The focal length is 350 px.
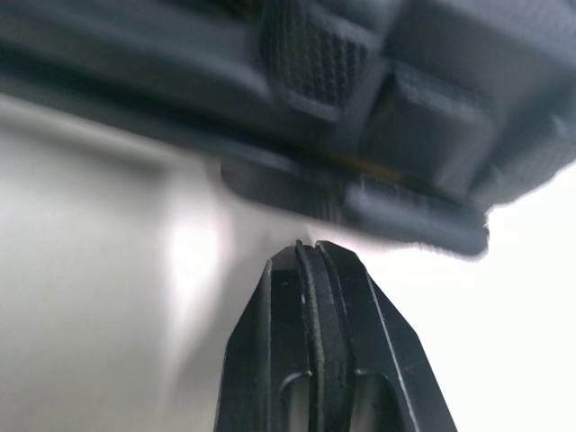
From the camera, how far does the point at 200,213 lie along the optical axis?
89 millimetres

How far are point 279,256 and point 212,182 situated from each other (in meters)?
0.029

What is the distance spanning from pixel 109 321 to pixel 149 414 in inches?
0.81

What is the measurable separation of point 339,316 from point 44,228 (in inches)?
2.51

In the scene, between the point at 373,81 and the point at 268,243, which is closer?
the point at 373,81

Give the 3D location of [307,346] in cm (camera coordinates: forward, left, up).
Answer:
(5.8, -0.3, -2.1)

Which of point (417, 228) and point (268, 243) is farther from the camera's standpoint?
point (268, 243)

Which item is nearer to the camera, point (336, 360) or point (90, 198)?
point (336, 360)

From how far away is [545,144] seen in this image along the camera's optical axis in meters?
0.060

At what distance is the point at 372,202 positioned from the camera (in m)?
0.069

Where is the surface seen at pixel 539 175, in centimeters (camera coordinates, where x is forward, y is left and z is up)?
(6.5, -4.7, 0.8)

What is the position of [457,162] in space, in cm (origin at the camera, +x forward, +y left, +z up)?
(6.4, -3.1, 1.0)

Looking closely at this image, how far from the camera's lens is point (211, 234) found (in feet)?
0.291

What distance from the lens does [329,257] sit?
0.247 ft

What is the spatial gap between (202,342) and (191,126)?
0.155 ft

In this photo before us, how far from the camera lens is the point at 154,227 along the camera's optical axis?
8.3 cm

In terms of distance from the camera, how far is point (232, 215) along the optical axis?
0.093 metres

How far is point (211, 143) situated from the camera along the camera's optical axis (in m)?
0.065

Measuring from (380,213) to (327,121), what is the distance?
22mm

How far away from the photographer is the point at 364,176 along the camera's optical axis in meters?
0.070
